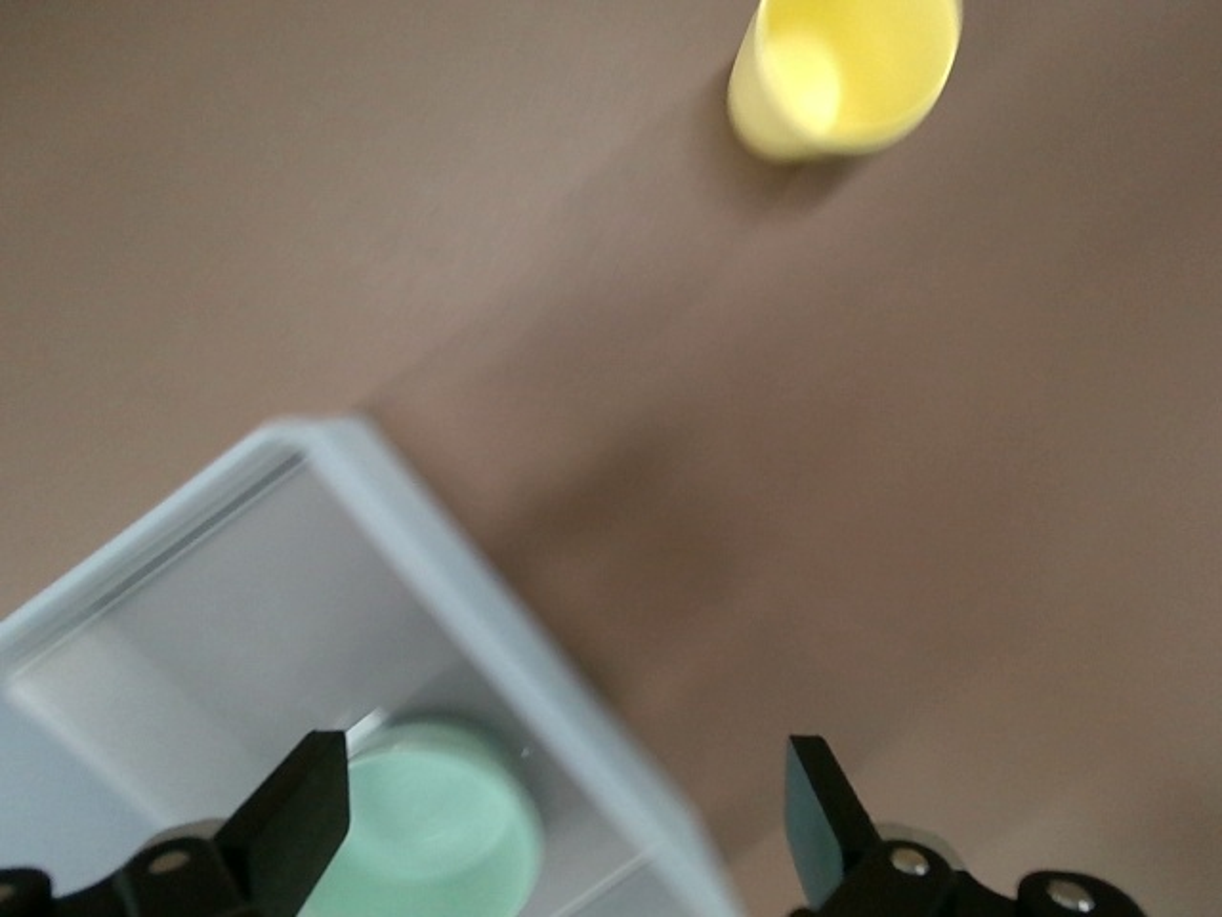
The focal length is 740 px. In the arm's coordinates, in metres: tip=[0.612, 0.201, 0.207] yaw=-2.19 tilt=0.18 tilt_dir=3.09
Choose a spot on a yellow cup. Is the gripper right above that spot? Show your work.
Yellow cup: at (833, 77)
Going straight down, the gripper lands at: (554, 493)
Gap right in the image ≈ 0.133 m
Gap up in the image ≈ 0.189 m
Image right, in the arm's axes = (cos(yaw), sin(yaw)) = (cos(-2.19), sin(-2.19)) = (-0.580, -0.814)
Image up, in the arm's axes = (-sin(yaw), cos(yaw)) = (0.814, -0.580)
Move = gap right · image right + gap up · image up = 0.133 · (-0.580, -0.814) + 0.189 · (0.814, -0.580) = (0.077, -0.218) m
New position = tip + move = (0.612, 0.201) + (0.077, -0.218) = (0.689, -0.017) m
Length of the move = √(0.077² + (-0.218)²) = 0.231 m
Lined up (within 0.02 m)? 0.231 ≥ 0.02, so no
